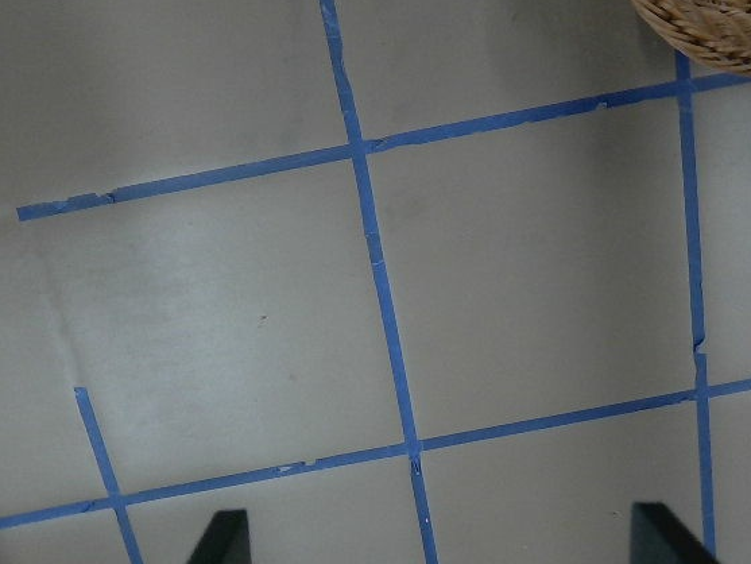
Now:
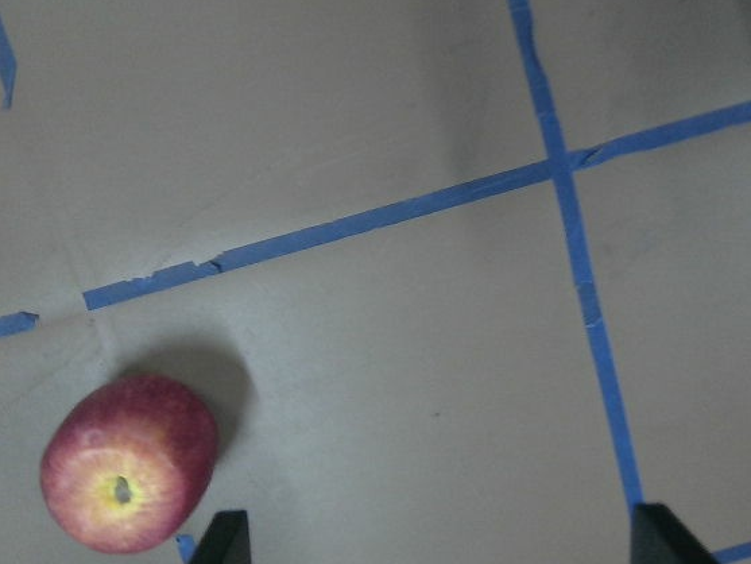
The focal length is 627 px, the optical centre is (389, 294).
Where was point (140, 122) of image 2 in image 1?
[62, 90]
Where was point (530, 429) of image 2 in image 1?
[331, 334]
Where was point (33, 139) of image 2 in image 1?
out of view
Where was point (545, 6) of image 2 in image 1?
[350, 36]
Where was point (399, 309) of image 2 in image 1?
[241, 240]
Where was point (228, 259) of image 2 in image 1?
[120, 193]
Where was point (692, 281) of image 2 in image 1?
[448, 239]
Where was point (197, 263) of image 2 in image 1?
[99, 195]
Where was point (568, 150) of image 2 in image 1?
[363, 139]
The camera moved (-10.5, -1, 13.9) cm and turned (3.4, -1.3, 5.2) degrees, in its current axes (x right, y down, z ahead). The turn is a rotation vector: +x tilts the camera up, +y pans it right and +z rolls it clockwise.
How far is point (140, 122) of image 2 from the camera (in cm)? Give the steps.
In image 1: (62, 90)
Lens distortion: small
Corrected for the turn = (62, 90) rotated by (-3.4, 1.3, -5.2) degrees = (70, 161)
Disparity in x = 70 - 140 = -70 px
Pixels from centre = 70 - 389 = -319 px
Depth = (focal length × move right - pixels from centre × move ahead) / disparity = (627 × (-10.5) - (-319) × 13.9) / (-70) = (-6583.5 - (-4434.1)) / (-70) = -2149.4 / (-70) = 30.7 cm
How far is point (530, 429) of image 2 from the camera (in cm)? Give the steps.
In image 1: (331, 334)
Lens distortion: small
Corrected for the turn = (331, 334) rotated by (-3.4, 1.3, -5.2) degrees = (351, 376)
Disparity in x = 351 - 530 = -179 px
Pixels from centre = 351 - 389 = -38 px
Depth = (focal length × move right - pixels from centre × move ahead) / disparity = (627 × (-10.5) - (-38) × 13.9) / (-179) = (-6583.5 - (-528.2)) / (-179) = -6055.3 / (-179) = 33.8 cm
